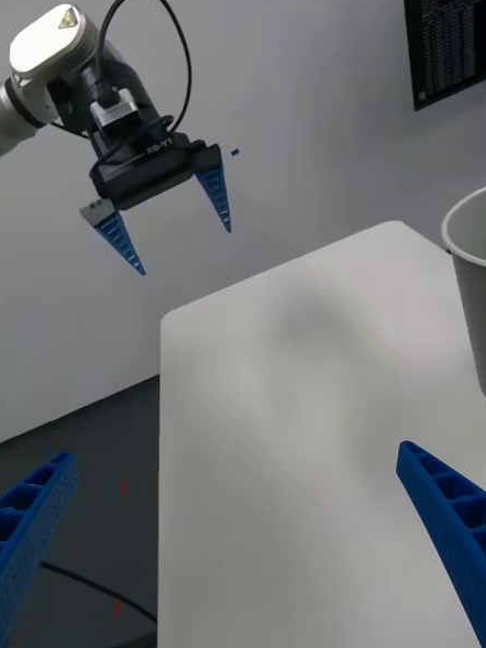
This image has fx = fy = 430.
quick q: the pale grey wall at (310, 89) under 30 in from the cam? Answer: No
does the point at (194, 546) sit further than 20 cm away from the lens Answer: Yes
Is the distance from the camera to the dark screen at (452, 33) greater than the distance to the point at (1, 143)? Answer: Yes
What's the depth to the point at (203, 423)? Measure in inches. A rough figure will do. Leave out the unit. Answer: 27
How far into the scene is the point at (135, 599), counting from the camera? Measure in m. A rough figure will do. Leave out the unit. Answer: 1.32
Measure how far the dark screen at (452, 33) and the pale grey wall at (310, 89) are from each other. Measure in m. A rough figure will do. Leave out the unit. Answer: 0.49
